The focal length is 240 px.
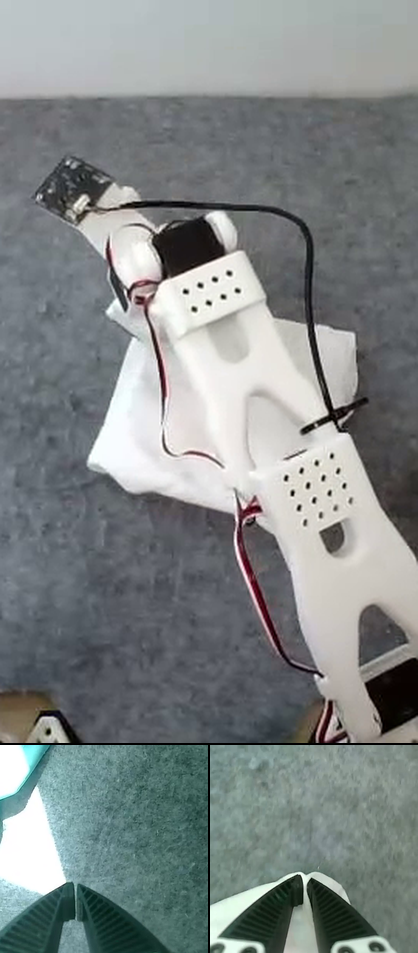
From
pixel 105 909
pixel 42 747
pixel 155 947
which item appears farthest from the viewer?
pixel 42 747

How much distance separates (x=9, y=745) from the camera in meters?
0.185

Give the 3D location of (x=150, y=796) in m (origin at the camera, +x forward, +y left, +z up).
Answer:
(0.217, -0.041, 0.046)

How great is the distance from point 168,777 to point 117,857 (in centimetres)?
8.3

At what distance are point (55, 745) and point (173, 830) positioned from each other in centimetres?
12.8

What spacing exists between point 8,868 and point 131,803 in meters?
0.130

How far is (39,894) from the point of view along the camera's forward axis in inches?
9.04

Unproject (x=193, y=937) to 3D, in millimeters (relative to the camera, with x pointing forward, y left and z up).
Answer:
(243, -87, -86)

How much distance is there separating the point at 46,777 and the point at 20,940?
159mm

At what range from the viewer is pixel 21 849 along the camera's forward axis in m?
0.221

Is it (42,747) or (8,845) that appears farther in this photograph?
(8,845)

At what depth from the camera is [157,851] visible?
226 millimetres

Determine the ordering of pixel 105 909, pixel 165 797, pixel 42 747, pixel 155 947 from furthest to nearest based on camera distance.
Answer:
1. pixel 165 797
2. pixel 42 747
3. pixel 105 909
4. pixel 155 947

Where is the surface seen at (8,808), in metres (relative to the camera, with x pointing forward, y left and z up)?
(0.215, 0.087, 0.037)

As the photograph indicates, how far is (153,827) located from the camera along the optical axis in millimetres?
222

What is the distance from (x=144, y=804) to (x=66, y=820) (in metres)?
0.071

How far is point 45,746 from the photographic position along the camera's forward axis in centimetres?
19.8

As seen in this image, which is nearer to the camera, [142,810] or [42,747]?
[42,747]

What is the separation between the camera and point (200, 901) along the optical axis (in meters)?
0.236

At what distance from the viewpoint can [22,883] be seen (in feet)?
0.745

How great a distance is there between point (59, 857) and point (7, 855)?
4.9 centimetres

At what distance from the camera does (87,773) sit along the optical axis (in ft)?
0.692

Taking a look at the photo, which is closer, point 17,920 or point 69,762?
point 17,920
